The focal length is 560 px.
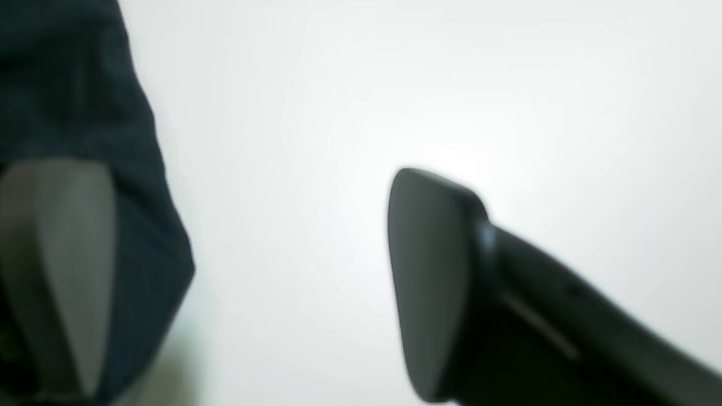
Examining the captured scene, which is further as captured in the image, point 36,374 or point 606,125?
point 606,125

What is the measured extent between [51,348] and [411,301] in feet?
0.19

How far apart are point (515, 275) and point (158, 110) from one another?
5.91 inches

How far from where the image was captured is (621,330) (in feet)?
0.23

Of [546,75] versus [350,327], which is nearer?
[350,327]

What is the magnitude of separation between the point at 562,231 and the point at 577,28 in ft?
0.29

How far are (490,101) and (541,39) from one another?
38 millimetres

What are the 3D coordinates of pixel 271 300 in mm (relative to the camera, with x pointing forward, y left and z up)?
(179, 30, -32)

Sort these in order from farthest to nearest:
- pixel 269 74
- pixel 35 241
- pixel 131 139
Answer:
pixel 269 74
pixel 131 139
pixel 35 241

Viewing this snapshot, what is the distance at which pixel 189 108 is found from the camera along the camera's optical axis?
19.3cm

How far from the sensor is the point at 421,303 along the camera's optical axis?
0.301 feet

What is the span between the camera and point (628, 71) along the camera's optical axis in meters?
0.25

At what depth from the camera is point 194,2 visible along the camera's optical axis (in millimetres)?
207

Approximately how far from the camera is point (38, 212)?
0.07 m

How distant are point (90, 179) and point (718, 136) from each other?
0.25 metres

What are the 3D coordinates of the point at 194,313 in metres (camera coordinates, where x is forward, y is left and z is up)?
(0.170, 0.053, -0.035)

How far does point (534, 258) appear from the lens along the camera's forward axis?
0.08m

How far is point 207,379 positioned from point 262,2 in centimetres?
14.1

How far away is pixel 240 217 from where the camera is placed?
0.18 m

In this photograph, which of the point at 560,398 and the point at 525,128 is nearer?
the point at 560,398

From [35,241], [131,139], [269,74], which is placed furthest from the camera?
[269,74]

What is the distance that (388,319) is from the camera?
0.19 m

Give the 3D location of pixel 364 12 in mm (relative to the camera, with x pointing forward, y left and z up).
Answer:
(227, 1, 74)
